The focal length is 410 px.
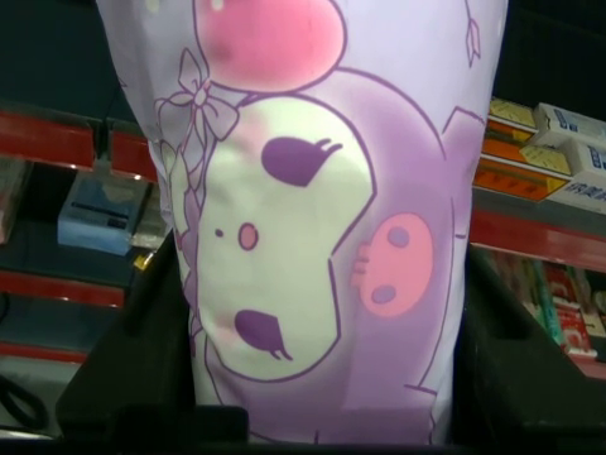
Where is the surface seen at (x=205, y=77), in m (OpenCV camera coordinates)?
(-0.017, -0.026, 0.069)

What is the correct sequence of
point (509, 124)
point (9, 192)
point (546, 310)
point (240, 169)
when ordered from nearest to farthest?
1. point (240, 169)
2. point (509, 124)
3. point (9, 192)
4. point (546, 310)

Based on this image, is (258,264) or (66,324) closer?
(258,264)

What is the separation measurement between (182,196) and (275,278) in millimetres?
24

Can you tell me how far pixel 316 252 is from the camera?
0.072m

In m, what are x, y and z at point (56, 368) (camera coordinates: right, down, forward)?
(-0.629, 0.359, 1.006)

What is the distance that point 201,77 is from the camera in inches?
2.75

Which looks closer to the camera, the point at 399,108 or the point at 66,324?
the point at 399,108

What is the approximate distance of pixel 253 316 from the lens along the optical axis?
75mm

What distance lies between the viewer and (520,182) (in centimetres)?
39.9

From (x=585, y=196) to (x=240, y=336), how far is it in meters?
0.448

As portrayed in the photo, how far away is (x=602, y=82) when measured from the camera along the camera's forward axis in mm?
593

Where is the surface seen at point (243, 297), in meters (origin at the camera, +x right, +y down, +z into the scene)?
(-0.011, 0.013, 0.075)

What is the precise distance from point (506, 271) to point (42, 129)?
0.876m

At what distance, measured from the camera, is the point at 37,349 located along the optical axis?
0.954 meters

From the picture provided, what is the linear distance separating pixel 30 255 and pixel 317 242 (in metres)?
0.741

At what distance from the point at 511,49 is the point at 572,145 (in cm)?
22.7

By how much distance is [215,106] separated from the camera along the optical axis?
0.070m

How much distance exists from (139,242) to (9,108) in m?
0.400

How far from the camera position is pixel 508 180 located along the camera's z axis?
0.398 meters

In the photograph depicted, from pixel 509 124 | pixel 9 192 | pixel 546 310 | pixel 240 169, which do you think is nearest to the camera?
pixel 240 169

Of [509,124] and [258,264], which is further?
[509,124]

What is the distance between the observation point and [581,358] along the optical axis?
868 millimetres
